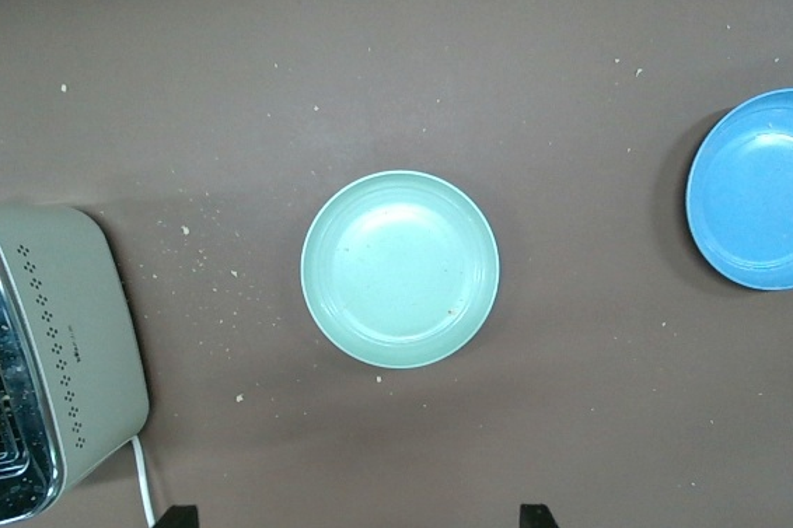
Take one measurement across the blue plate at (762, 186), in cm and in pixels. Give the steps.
Real span ≈ 19.2 cm
Opposite edges: (762, 94), (762, 289)
Span in pixels = 289 − 94 = 195 px
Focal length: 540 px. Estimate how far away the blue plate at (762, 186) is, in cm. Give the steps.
Distance from the camera = focal length × real span ÷ span in pixels = 540 × 19.2 ÷ 195 = 53.2 cm
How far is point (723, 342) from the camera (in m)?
0.582
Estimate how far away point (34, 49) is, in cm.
52.0
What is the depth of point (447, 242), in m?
0.554
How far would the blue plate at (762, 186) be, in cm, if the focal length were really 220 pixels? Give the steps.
Distance from the camera = focal length × real span ÷ span in pixels = 220 × 19.2 ÷ 195 = 21.7 cm
